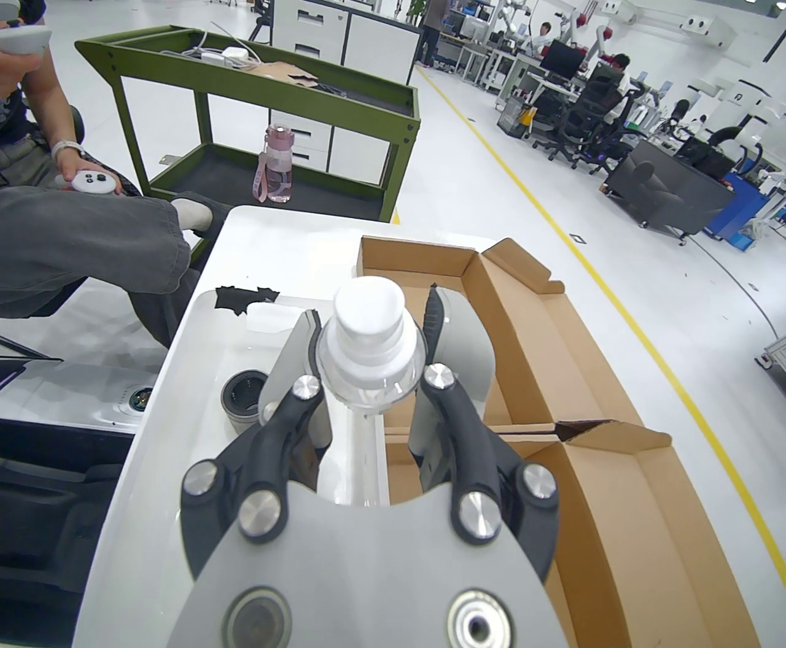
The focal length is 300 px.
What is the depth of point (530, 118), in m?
3.702
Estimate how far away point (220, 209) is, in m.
0.704
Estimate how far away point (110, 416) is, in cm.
49.5
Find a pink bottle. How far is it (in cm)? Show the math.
Pixel: (277, 163)
Endpoints: (258, 163), (291, 165)
Apparent size = √((291 − 258)² + (165 − 163)²) = 33 px
Physical size ≈ 10.1 cm
Depth = focal length × physical size ÷ apparent size = 300 × 10.1 ÷ 33 = 91.8 cm
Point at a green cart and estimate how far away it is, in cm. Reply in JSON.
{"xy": [246, 81], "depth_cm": 55.8}
